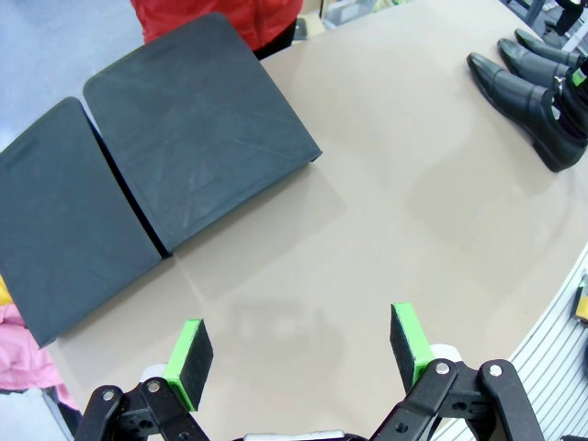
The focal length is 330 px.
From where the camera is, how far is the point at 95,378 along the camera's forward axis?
1.168 feet

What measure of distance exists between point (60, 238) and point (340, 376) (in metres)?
0.38

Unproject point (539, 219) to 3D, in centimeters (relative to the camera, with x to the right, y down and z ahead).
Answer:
(39.9, -1.1, 44.8)

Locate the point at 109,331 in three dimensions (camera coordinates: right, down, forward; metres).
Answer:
(-0.246, 0.138, 0.376)

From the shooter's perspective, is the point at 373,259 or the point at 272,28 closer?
the point at 373,259

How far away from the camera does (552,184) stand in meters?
0.47

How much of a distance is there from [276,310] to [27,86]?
236.2 centimetres

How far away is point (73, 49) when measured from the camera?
1636 mm

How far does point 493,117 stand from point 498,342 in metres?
0.38

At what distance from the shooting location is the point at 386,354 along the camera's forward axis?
0.39 metres

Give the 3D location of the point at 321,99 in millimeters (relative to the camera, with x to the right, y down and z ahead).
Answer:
(36, -191, 481)

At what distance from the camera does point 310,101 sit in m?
0.48

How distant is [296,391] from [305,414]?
32 mm

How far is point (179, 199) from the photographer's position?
0.36 meters

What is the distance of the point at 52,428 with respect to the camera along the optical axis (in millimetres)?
1049

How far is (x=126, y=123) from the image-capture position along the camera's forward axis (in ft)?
1.14

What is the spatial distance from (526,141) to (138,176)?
2.027ft

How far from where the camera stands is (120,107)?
347 mm

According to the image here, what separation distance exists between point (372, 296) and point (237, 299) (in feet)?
0.55

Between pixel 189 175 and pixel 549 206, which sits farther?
pixel 549 206

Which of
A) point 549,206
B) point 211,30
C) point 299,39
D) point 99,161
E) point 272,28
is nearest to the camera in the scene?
point 99,161

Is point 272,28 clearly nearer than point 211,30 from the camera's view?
No

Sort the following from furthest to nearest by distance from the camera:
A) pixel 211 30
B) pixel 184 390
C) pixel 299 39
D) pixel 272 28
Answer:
pixel 299 39, pixel 272 28, pixel 211 30, pixel 184 390
